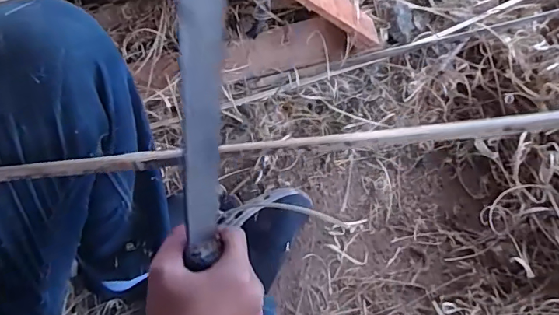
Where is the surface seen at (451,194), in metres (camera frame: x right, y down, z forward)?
(0.280, 0.060, 0.771)

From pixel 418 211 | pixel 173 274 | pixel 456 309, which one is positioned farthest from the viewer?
pixel 418 211

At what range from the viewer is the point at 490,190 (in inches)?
29.88

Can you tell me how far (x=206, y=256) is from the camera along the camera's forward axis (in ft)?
1.130

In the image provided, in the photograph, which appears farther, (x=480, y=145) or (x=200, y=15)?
(x=480, y=145)

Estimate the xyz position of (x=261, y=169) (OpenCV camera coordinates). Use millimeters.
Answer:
(-30, 20, 771)

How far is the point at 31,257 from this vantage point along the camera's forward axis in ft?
1.391

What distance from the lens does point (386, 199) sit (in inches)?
29.97

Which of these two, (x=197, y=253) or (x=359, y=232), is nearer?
(x=197, y=253)

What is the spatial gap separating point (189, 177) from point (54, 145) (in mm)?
140

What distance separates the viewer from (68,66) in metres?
0.354

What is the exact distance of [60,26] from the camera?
357 millimetres

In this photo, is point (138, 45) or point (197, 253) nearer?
point (197, 253)

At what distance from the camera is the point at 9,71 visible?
33.8 cm

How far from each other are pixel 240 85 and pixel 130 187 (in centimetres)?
32.6

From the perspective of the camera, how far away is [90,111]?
38.6 cm

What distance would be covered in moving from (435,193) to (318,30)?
0.331 m

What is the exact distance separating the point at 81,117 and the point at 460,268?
60.3 cm

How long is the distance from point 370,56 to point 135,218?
0.442 meters

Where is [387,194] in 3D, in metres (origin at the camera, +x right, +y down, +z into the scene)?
(0.175, 0.060, 0.763)

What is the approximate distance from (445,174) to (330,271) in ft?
0.832

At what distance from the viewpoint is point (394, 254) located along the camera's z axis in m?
0.735

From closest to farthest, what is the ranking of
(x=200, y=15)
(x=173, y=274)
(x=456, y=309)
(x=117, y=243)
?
(x=200, y=15), (x=173, y=274), (x=117, y=243), (x=456, y=309)
